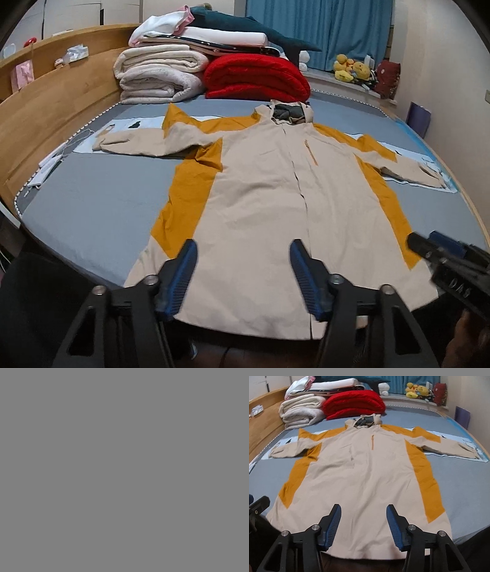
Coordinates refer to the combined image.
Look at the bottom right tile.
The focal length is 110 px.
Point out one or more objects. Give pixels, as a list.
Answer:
- bed (468, 485)

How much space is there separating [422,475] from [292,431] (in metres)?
1.199

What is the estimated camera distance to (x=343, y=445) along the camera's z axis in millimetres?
519

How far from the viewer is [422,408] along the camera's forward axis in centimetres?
113.6

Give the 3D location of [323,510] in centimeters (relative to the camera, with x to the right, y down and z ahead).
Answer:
(-13.1, 10.4, 27.7)

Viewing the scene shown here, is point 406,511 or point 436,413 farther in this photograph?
point 436,413

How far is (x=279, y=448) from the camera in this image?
0.608 metres

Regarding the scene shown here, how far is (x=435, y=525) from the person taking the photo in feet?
0.728

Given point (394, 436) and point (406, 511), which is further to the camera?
point (394, 436)

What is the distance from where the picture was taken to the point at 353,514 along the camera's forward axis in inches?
10.32

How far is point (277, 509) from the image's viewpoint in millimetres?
261

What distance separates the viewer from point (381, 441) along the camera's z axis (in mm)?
534

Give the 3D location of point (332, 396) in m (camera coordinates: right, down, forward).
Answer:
(-0.314, -0.695, 0.749)

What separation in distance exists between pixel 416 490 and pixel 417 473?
0.077 meters

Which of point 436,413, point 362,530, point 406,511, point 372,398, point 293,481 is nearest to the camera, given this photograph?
point 362,530

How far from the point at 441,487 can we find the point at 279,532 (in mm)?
563

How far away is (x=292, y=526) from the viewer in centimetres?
23.7

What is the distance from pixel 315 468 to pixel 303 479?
0.068 metres
